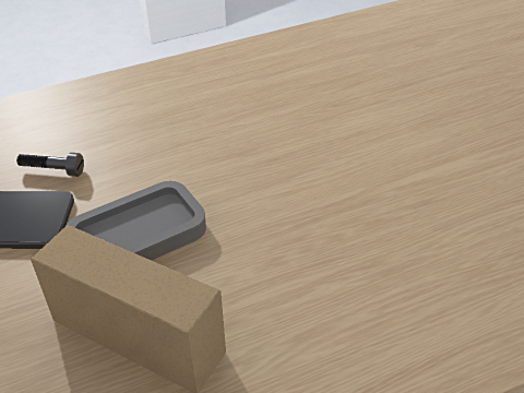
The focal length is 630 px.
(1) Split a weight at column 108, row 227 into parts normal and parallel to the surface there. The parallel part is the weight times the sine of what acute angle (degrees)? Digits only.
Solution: 0
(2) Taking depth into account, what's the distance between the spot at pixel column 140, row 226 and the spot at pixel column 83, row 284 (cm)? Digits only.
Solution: 13.1
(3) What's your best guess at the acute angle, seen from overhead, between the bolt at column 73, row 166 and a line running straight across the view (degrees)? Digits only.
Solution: 8
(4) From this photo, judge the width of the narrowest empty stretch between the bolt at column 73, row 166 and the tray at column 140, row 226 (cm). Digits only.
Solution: 6.4
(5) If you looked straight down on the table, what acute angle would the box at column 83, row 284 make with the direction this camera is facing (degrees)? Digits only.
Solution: 61
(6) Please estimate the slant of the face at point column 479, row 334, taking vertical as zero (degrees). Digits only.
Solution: 90
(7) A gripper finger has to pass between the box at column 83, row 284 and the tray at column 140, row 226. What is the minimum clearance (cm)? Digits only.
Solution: 0.8
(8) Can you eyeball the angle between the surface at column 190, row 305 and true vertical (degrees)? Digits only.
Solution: 90
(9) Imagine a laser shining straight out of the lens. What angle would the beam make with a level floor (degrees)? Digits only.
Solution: 42
